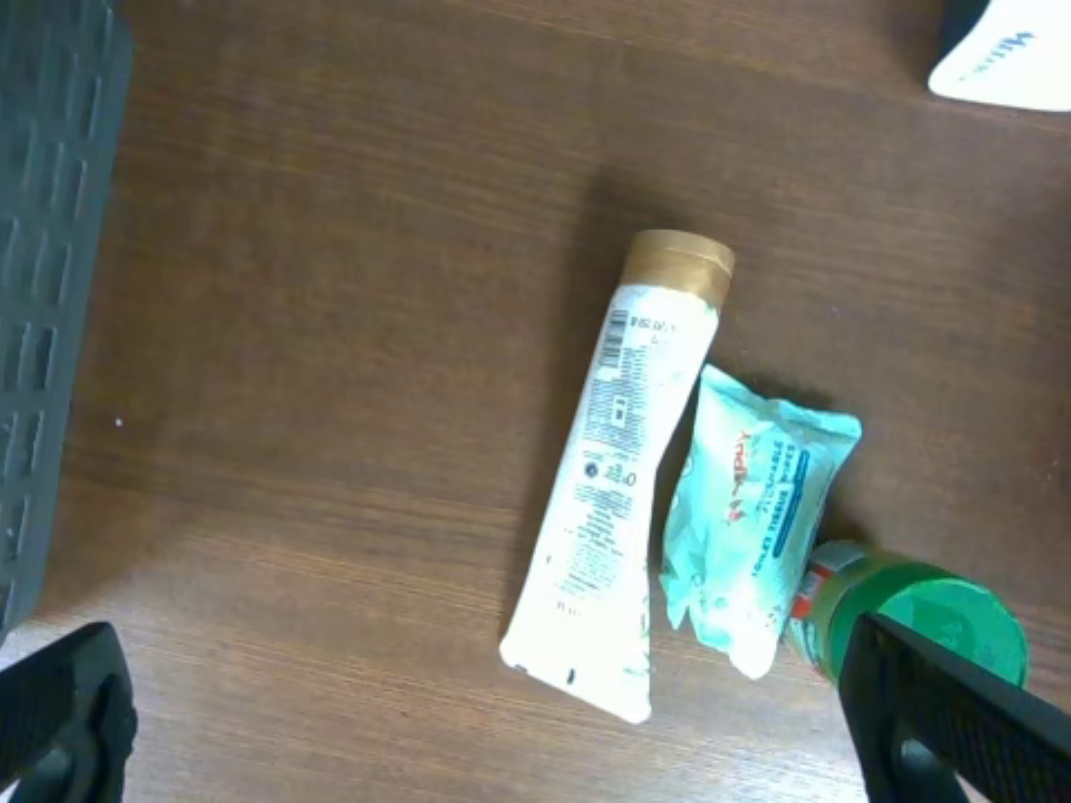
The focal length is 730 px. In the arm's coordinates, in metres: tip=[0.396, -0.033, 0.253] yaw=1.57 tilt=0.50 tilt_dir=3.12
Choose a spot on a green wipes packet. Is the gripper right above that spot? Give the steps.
Green wipes packet: at (773, 447)
Spot straight below the gripper: (481, 493)
Gap right in the picture ~ 0.128 m
Gap up in the picture ~ 0.025 m
Picture right, in the arm's axes = (cos(yaw), sin(yaw)) = (cos(1.57), sin(1.57)) = (0.001, 1.000)
Picture up, in the arm's axes = (-sin(yaw), cos(yaw)) = (-1.000, 0.001)
Move = gap right * picture right + gap up * picture up = 0.128 * (0.001, 1.000) + 0.025 * (-1.000, 0.001) = (-0.025, 0.128) m
Goal = tip + move = (0.396, -0.033) + (-0.025, 0.128) = (0.371, 0.095) m
Distance to move = sqrt((-0.025)**2 + 0.128**2) = 0.130 m
Lined up (within 0.02 m)? 0.130 >= 0.02, so no
